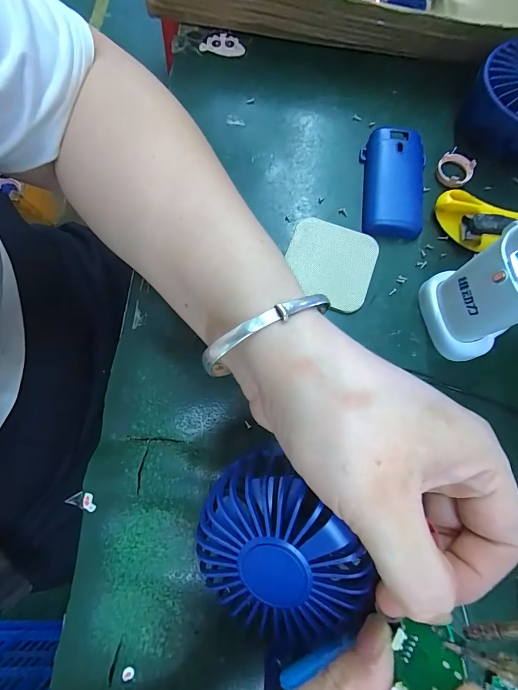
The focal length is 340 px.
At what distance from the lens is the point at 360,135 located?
28.6 cm

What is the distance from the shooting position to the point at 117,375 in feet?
0.74

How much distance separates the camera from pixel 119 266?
40.6 centimetres

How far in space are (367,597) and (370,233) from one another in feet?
0.75

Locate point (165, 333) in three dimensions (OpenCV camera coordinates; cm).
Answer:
(-6.6, -0.8, 24.1)

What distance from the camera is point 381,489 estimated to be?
108mm

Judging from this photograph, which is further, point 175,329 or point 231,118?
point 231,118

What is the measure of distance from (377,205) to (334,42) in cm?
17.1

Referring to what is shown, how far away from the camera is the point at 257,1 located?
0.901 feet

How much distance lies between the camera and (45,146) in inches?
7.73

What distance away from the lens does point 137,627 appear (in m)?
0.20

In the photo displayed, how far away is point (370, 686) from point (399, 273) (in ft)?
0.76

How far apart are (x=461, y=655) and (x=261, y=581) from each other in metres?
0.08

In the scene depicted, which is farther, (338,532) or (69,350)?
(69,350)

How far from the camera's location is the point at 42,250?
0.37 m

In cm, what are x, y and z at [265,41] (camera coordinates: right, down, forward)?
(0.6, -27.6, 30.9)

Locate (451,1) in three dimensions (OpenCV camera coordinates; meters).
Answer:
(0.189, -0.337, 0.332)

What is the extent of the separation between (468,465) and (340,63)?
1.147 feet

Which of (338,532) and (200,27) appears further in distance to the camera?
(200,27)

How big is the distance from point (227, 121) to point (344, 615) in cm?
34.0

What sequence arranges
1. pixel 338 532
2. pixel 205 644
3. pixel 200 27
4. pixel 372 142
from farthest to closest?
pixel 200 27, pixel 372 142, pixel 205 644, pixel 338 532

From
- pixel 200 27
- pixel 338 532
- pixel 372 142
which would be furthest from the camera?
pixel 200 27

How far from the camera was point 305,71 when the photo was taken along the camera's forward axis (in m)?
0.30
